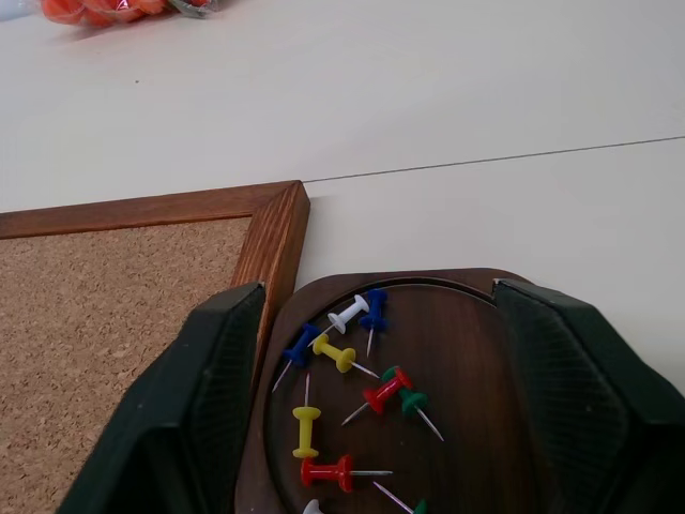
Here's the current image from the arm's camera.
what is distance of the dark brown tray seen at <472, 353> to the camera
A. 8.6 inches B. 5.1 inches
B. 5.1 inches
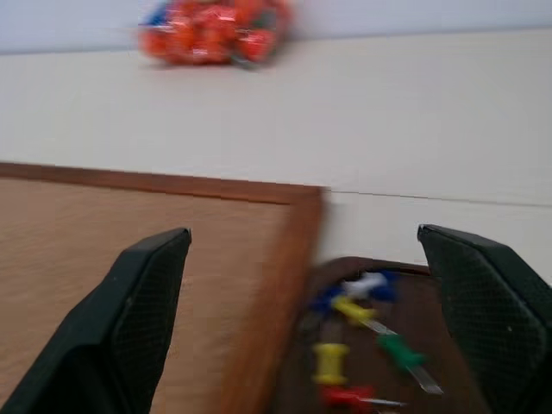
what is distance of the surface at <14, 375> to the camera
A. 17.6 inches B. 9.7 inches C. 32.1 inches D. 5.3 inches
D. 5.3 inches
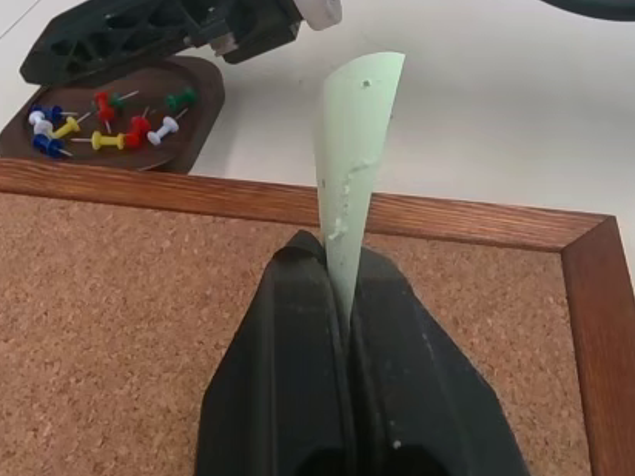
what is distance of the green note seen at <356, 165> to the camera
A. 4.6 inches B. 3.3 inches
B. 3.3 inches
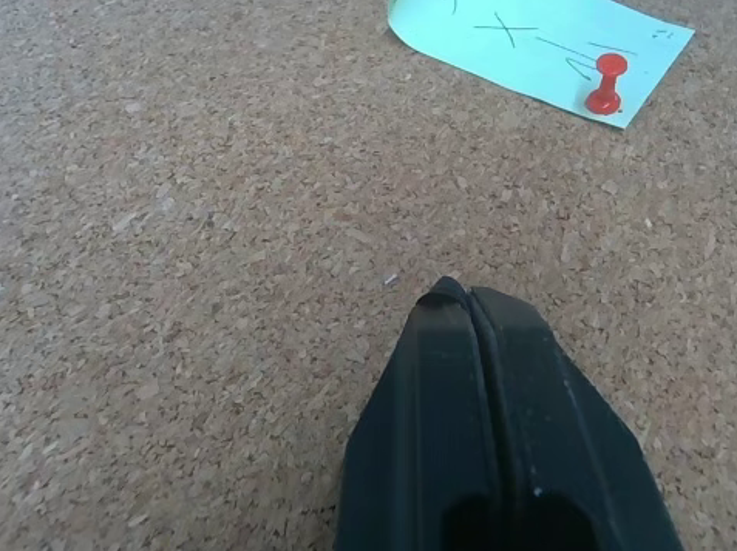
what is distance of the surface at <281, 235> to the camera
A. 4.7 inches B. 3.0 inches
A. 4.7 inches
